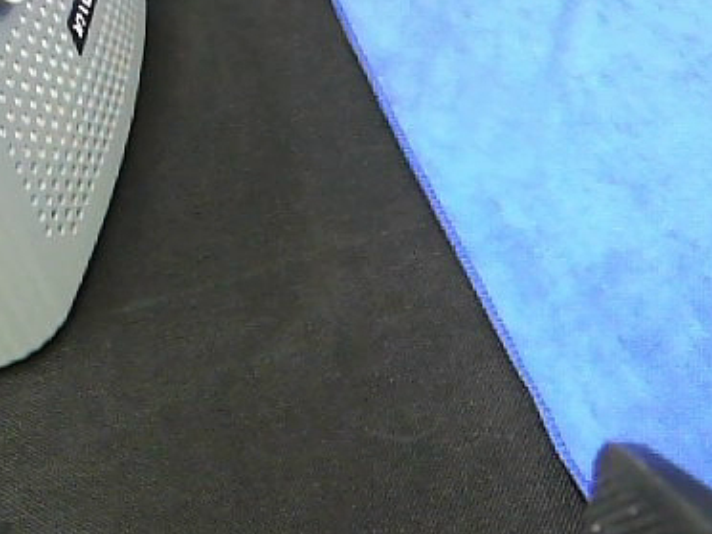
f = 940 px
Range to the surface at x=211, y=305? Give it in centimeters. 47.1cm
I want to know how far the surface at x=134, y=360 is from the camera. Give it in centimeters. 45.2cm
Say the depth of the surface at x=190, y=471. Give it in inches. 16.2in
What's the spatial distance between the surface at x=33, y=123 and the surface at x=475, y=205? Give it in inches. 8.9in
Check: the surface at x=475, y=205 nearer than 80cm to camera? Yes
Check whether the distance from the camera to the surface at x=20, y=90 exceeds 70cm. No
